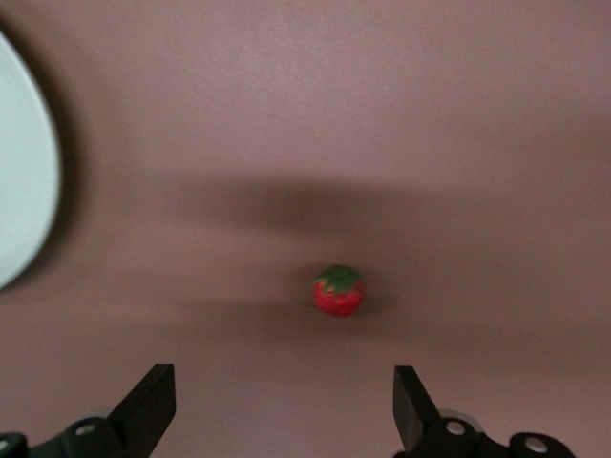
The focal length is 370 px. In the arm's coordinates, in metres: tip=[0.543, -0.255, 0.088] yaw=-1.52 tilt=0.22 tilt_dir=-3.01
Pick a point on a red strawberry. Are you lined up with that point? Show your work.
Red strawberry: at (338, 286)
Where the gripper would land: (290, 284)
Gap right in the picture ≈ 0.030 m
Gap up in the picture ≈ 0.006 m
Picture right, in the arm's axes = (cos(yaw), sin(yaw)) = (cos(-1.52), sin(-1.52)) = (0.051, -0.999)
Picture up, in the arm's axes = (-sin(yaw), cos(yaw)) = (0.999, 0.051)
Move = gap right · picture right + gap up · picture up = 0.030 · (0.051, -0.999) + 0.006 · (0.999, 0.051) = (0.008, -0.030) m
Target = tip + move = (0.543, -0.255) + (0.008, -0.030) = (0.551, -0.285) m
Length of the move = √(0.008² + (-0.030)²) = 0.031 m
Lined up (within 0.02 m)? 0.031 ≥ 0.02, so no
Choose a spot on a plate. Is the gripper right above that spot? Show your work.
Plate: at (31, 172)
Where the gripper would land: (290, 284)
Gap right in the picture ≈ -0.153 m
Gap up in the picture ≈ 0.081 m
Picture right, in the arm's axes = (cos(yaw), sin(yaw)) = (cos(-1.52), sin(-1.52)) = (0.051, -0.999)
Picture up, in the arm's axes = (-sin(yaw), cos(yaw)) = (0.999, 0.051)
Move = gap right · picture right + gap up · picture up = -0.153 · (0.051, -0.999) + 0.081 · (0.999, 0.051) = (0.073, 0.157) m
Target = tip + move = (0.543, -0.255) + (0.073, 0.157) = (0.616, -0.098) m
Length of the move = √(0.073² + 0.157²) = 0.173 m
Lined up (within 0.02 m)? 0.173 ≥ 0.02, so no
